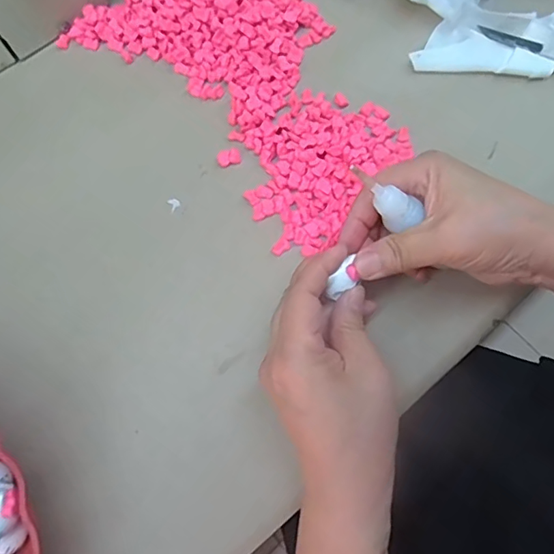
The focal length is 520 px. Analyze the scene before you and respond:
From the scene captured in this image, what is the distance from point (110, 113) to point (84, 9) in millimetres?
89

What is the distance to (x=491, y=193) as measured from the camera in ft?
0.873

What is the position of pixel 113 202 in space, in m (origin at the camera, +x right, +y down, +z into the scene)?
(-0.114, -0.053, 0.368)

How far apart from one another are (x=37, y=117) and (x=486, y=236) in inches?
13.21

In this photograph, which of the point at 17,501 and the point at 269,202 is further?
the point at 269,202

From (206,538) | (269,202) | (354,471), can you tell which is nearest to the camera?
(354,471)

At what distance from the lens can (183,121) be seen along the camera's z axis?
0.383 m

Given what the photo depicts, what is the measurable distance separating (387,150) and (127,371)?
8.85 inches

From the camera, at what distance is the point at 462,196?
10.34 inches

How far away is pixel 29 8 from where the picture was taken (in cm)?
38.4

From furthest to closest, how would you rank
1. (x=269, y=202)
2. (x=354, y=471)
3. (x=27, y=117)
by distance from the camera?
(x=27, y=117)
(x=269, y=202)
(x=354, y=471)

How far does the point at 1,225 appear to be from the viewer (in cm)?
36.8

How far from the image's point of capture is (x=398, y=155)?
0.356 metres

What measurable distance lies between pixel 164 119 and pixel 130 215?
0.081 m

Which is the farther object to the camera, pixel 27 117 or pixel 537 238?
pixel 27 117

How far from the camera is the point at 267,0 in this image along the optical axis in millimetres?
395

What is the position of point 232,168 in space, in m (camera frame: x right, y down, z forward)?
(-0.031, -0.077, 0.364)

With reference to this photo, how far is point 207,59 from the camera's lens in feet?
1.275

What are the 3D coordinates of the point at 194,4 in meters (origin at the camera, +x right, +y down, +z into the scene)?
(-0.064, -0.211, 0.389)

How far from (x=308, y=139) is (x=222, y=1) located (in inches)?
5.34

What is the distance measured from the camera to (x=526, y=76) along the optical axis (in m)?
0.373

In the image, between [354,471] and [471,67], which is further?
[471,67]

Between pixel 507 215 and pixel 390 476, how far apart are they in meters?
0.144
